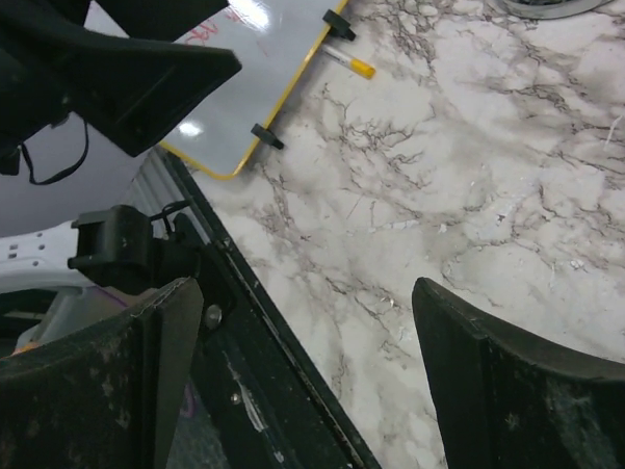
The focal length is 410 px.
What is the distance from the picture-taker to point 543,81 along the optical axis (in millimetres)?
316

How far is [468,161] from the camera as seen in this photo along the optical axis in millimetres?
341

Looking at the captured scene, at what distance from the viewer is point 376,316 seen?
14.21 inches

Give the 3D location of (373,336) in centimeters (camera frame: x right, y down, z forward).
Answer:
(5.4, 9.0, 35.9)

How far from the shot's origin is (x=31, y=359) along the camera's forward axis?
0.08 m

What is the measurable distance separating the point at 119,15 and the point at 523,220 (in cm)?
33.2

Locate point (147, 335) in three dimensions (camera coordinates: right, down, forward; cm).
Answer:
(-4.2, 2.5, 10.3)

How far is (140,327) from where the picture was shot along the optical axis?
0.329ft

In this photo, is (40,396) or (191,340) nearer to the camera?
(40,396)

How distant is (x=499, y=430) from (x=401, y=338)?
27.2 centimetres

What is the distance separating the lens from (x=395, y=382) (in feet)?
1.10

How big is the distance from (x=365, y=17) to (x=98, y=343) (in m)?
0.48

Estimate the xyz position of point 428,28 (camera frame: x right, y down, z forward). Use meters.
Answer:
(0.116, -0.206, 0.402)

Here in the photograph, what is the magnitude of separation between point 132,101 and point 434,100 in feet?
0.87

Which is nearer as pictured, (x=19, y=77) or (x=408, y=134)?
(x=19, y=77)

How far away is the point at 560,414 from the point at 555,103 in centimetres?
31.9

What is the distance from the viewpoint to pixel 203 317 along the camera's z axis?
0.51 metres

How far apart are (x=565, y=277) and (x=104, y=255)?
418mm

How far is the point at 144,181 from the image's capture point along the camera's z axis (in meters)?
0.72

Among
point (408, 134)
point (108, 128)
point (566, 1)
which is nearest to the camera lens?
point (108, 128)

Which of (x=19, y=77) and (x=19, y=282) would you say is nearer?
(x=19, y=77)

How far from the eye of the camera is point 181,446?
48.4 cm

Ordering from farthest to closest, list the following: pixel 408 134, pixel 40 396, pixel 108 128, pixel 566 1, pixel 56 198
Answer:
pixel 56 198, pixel 408 134, pixel 566 1, pixel 108 128, pixel 40 396
